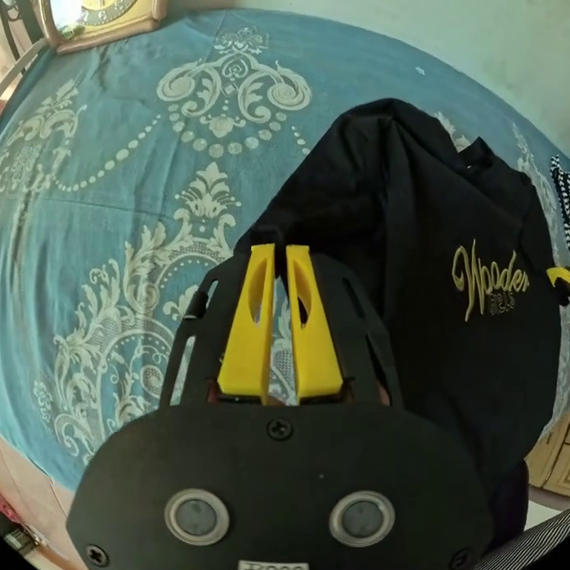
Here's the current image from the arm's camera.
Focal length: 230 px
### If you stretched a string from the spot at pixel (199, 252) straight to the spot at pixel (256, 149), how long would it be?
about 5.7 inches

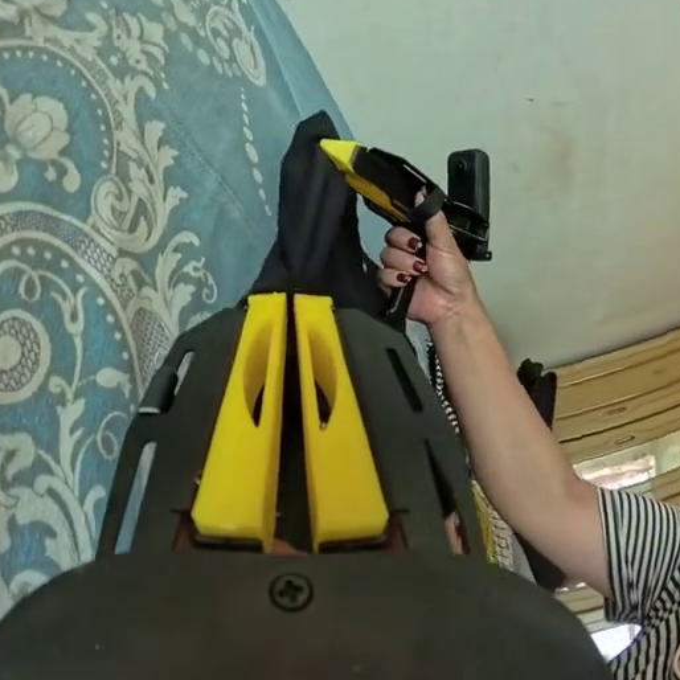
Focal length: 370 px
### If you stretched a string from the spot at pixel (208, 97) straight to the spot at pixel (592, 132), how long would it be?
about 37.5 inches

